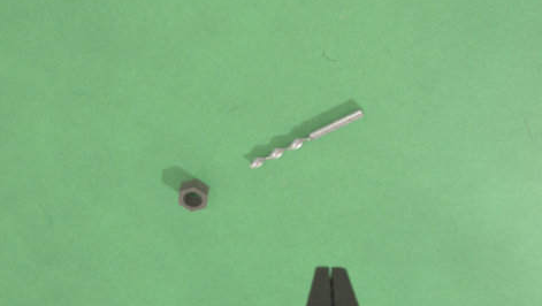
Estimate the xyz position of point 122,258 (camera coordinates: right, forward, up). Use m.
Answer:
(-0.076, 0.294, -0.053)

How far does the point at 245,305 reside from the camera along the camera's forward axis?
0.309 metres

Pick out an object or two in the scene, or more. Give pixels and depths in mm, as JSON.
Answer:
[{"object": "nut", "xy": [191, 200], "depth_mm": 265}]

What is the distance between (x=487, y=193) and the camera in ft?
0.840

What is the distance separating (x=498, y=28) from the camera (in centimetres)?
21.0

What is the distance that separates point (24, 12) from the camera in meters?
0.219

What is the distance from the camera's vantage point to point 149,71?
0.231 meters

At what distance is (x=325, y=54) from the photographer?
0.726 ft

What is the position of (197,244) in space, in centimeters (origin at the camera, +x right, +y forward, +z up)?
(-3.7, 28.5, -4.5)

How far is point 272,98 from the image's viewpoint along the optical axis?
23.4 cm

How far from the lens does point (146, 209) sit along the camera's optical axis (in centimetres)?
27.4
